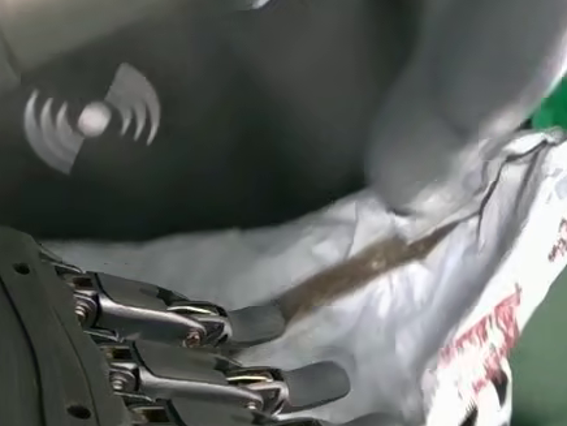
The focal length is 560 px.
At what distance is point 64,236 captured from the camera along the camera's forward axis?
0.987 feet

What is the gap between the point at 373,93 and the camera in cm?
32.0

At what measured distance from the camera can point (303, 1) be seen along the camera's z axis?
0.945 feet

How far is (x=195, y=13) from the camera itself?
0.905 ft

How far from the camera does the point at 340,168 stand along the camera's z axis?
33.2cm

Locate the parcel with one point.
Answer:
[421,309]

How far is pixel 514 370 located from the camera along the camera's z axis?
48.7cm
